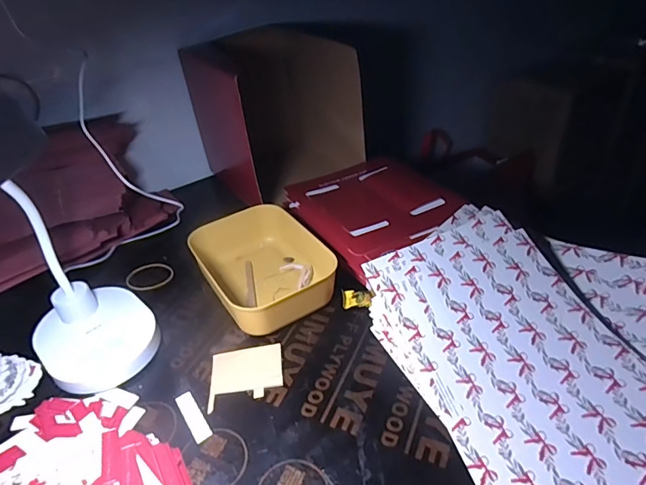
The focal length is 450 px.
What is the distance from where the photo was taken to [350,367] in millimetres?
478

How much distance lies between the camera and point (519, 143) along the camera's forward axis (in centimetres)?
124.1

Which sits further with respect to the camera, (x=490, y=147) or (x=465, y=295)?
(x=490, y=147)

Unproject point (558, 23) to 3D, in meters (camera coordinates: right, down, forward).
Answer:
(0.576, -0.536, 1.093)

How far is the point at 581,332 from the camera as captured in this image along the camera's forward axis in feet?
1.369

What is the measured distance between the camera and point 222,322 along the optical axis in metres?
0.544

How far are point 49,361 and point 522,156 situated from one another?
120.2 centimetres

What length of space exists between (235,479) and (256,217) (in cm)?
36.1

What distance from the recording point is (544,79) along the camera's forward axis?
1.151m

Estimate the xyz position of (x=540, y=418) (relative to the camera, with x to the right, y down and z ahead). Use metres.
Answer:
(0.185, 0.150, 0.379)

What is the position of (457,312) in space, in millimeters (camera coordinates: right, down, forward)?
(135, 70, 446)

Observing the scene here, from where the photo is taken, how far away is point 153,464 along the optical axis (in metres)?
0.394

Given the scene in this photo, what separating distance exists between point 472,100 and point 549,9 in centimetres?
26.7

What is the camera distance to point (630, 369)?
385 mm

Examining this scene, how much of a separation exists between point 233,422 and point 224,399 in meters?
0.029

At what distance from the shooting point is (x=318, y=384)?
463 mm

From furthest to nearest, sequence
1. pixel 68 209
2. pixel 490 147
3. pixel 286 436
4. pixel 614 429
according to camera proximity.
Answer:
pixel 490 147 → pixel 68 209 → pixel 286 436 → pixel 614 429

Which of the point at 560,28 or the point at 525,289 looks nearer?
the point at 525,289

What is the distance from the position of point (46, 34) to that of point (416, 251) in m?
0.648

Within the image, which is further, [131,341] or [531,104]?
[531,104]

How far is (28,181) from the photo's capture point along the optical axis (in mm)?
607

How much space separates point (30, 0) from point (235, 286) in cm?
52.8

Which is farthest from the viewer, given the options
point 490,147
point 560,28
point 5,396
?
point 490,147
